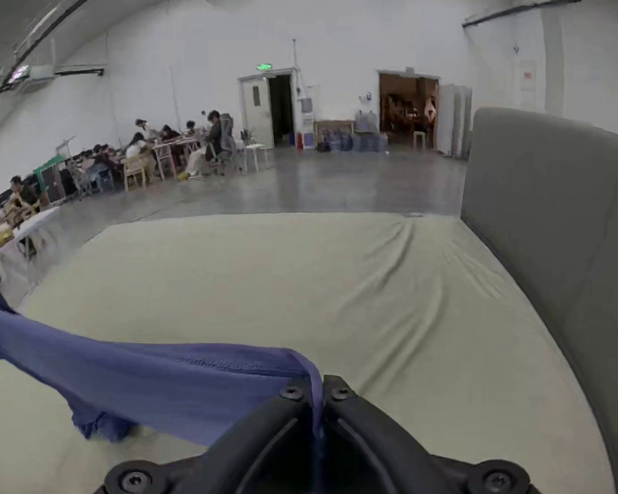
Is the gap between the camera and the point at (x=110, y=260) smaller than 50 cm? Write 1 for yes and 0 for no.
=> 0
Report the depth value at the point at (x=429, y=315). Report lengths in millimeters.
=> about 563 mm
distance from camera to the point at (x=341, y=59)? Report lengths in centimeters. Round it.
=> about 519 cm
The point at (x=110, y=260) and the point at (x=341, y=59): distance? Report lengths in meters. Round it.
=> about 6.53 m
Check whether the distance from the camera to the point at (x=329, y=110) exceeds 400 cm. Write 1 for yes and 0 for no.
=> 1
